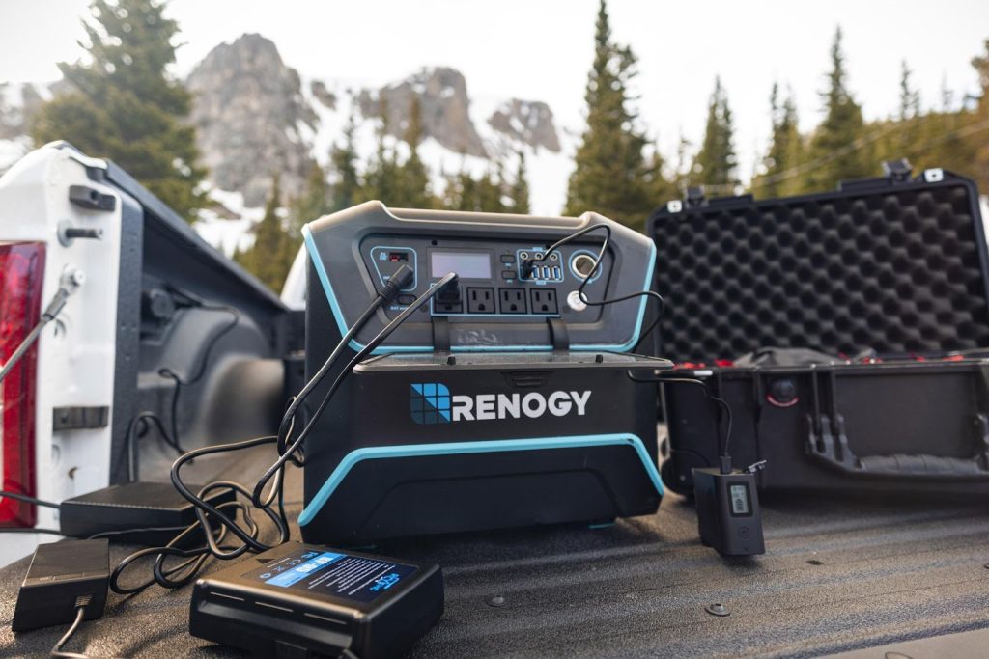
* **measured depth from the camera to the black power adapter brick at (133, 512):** 692 millimeters.
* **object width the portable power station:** 389 millimeters.
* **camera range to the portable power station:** 620 millimeters.
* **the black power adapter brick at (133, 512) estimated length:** 211 millimeters.
